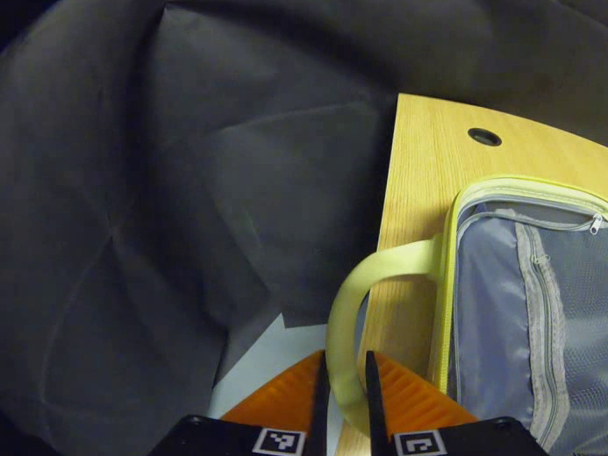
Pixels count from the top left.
> Of the two, the point at [368, 74] and the point at [354, 390], which one is farther back? Tell me briefly.
That's the point at [368, 74].
> Given the point at [419, 367] and the point at [358, 238], return the one farther from the camera. Tell me briefly.
The more distant is the point at [358, 238].
> Camera distance of the point at [257, 42]? (in inches) Tell me briefly.
The point at [257, 42] sits about 14.3 inches away.
> Camera-to-point at [269, 66] range? (in inches) Tell me briefly.
Its depth is about 15.7 inches.
